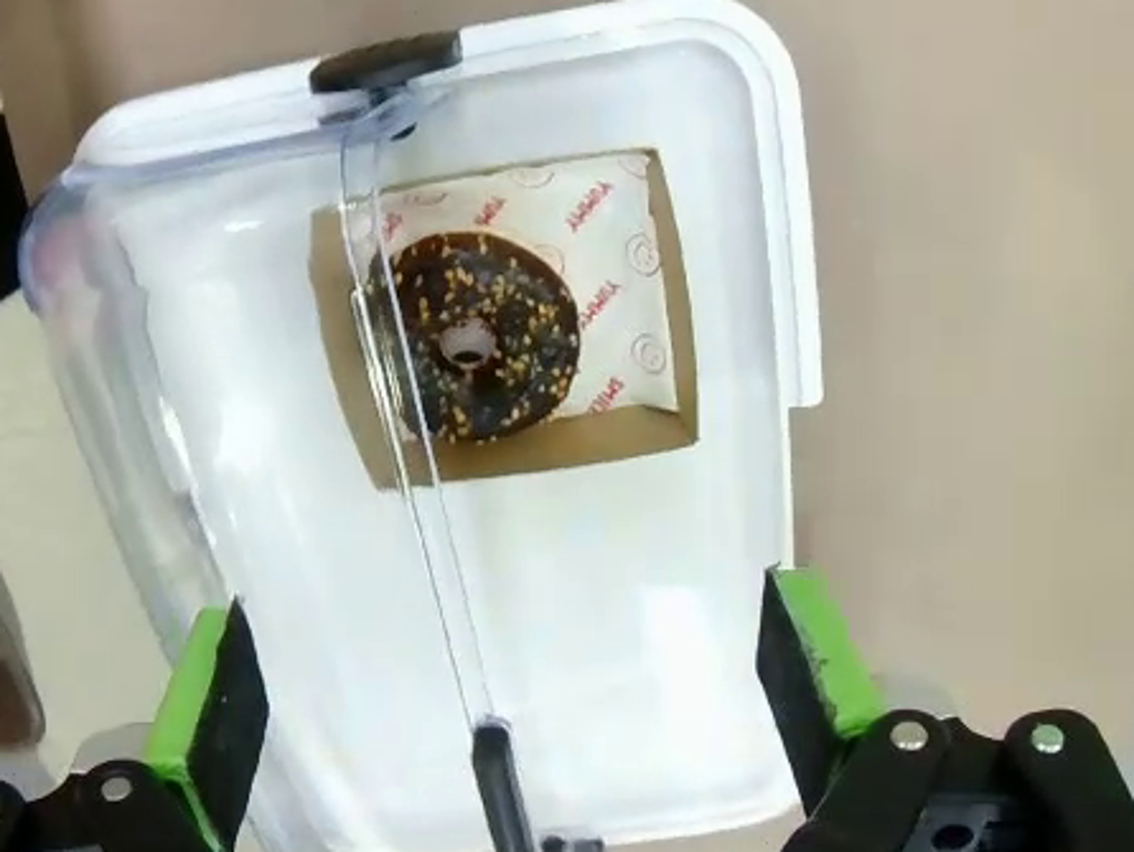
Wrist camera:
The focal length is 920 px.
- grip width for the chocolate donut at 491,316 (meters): 0.070
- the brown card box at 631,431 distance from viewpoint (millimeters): 395
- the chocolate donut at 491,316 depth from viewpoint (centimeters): 36.8
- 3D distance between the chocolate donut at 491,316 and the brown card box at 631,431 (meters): 0.083
